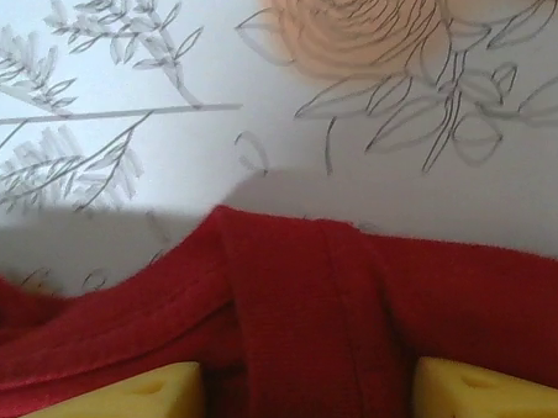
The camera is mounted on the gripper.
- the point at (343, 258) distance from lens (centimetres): 9.4
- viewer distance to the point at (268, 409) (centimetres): 8.9
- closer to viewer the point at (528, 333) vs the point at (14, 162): point at (528, 333)
